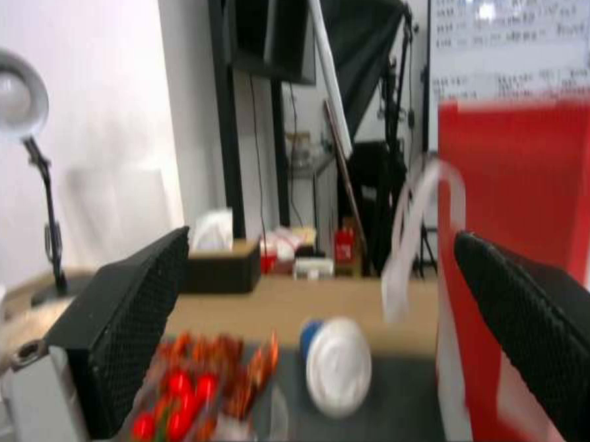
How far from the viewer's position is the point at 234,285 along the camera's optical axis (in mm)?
746

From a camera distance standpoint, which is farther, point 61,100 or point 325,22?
point 325,22

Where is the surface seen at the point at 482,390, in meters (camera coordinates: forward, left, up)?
(0.215, -0.126, -0.086)

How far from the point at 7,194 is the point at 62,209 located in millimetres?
209

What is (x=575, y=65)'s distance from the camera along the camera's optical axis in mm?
2081

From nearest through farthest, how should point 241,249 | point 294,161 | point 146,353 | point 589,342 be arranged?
1. point 589,342
2. point 146,353
3. point 241,249
4. point 294,161

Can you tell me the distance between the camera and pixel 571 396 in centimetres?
7.1

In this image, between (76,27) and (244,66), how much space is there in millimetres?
436

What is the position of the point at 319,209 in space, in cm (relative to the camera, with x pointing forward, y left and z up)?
(203.7, -15.3, 5.4)

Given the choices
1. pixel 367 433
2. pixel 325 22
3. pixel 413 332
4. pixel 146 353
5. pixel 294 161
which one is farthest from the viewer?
pixel 294 161

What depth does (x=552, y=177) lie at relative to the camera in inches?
5.56

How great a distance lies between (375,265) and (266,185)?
156.8 cm

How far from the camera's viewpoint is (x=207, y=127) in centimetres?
97.2

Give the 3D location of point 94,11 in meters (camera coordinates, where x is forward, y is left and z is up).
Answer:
(0.800, 0.505, 0.397)

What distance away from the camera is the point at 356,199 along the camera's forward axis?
284.4 centimetres

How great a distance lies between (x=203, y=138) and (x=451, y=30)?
2.00m

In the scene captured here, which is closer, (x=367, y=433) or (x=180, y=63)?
(x=367, y=433)

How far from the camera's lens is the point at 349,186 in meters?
2.71

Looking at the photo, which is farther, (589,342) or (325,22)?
(325,22)

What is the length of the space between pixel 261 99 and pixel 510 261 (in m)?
1.32

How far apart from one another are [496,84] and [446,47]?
393 mm

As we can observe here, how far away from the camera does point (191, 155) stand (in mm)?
894

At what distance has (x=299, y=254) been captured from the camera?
132.3cm
